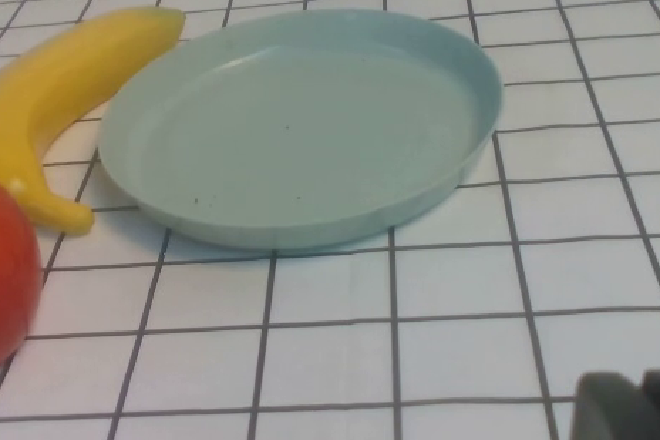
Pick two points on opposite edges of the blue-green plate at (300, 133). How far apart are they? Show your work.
Real size ≈ 18.1 cm
Edges: (106, 170), (502, 91)
Size in the image = √((502 − 106)² + (170 − 91)²) = 404 px
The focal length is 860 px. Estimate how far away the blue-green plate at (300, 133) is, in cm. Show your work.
Depth = focal length × real size / size in the image = 860 × 18.1 / 404 = 38.5 cm
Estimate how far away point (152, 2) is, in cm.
54.7
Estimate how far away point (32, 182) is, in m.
0.371
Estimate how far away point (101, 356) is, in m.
0.320
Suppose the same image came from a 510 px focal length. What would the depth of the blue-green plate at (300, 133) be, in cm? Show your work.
Depth = focal length × real size / size in the image = 510 × 18.1 / 404 = 22.8 cm
